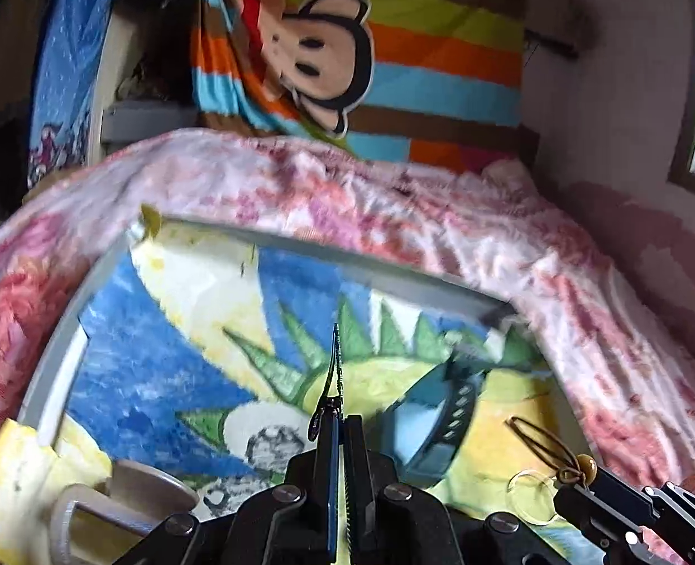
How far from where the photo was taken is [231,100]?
38.33 inches

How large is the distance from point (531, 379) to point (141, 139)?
1280 millimetres

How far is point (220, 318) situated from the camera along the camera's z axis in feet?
0.71

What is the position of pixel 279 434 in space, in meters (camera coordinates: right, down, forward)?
(-0.036, 0.080, 0.167)

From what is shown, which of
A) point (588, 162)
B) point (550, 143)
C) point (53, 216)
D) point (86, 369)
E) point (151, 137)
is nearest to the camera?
point (86, 369)

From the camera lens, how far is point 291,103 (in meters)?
1.20

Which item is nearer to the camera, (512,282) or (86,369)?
(86,369)

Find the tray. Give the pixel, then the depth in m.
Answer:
[64, 351], 0.128 m

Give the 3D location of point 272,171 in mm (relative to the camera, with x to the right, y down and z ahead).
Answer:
(-105, -162, 469)

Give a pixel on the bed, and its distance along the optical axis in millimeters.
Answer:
(594, 295), 759 millimeters

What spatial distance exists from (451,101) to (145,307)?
5.167 feet

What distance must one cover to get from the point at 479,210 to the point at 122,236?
1147 millimetres

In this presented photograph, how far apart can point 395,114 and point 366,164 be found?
0.36 meters

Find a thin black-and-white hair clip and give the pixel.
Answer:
(334, 373)

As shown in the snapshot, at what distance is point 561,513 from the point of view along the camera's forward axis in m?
0.12

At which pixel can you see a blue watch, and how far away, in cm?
[436, 424], 15.3 cm

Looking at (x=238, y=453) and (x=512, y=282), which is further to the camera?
(x=512, y=282)

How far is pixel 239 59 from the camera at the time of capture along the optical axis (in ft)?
3.31

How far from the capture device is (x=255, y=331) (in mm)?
218

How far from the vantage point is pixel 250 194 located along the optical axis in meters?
0.37

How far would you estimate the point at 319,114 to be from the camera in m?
1.27
